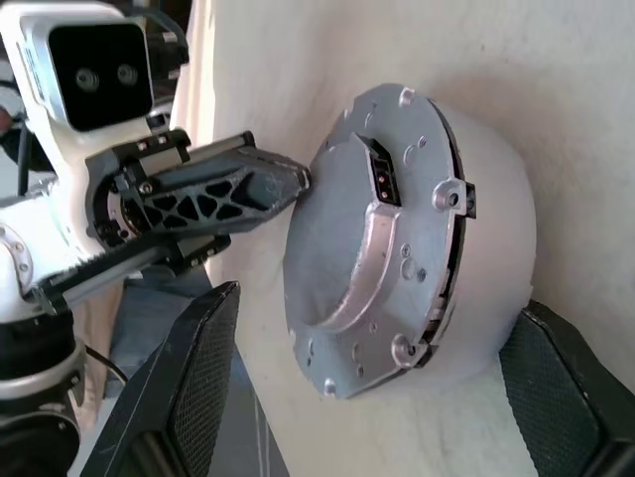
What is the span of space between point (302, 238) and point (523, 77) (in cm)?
7.8

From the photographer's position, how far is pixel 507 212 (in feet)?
0.252

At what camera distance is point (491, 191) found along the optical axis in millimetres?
76

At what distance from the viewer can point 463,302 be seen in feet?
0.246

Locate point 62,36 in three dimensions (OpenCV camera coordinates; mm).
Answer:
(-86, -70, 134)

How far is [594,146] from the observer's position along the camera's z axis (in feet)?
0.296

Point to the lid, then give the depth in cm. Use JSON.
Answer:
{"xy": [367, 249], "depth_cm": 9.0}

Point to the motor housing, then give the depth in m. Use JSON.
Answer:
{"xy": [451, 299], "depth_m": 0.074}

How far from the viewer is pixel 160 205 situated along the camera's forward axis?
14.3 centimetres

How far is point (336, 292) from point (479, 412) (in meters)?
0.052

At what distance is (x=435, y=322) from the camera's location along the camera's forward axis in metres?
0.076

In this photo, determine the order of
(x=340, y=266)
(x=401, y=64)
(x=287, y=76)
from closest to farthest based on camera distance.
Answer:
1. (x=340, y=266)
2. (x=401, y=64)
3. (x=287, y=76)

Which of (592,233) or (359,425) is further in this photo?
(359,425)

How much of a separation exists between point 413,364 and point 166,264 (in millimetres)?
110

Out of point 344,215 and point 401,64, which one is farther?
point 401,64

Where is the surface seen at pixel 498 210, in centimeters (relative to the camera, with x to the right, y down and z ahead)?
(3.6, -0.5, 7.6)

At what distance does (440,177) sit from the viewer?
7.6 centimetres

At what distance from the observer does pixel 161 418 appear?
58mm

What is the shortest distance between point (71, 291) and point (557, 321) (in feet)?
0.444
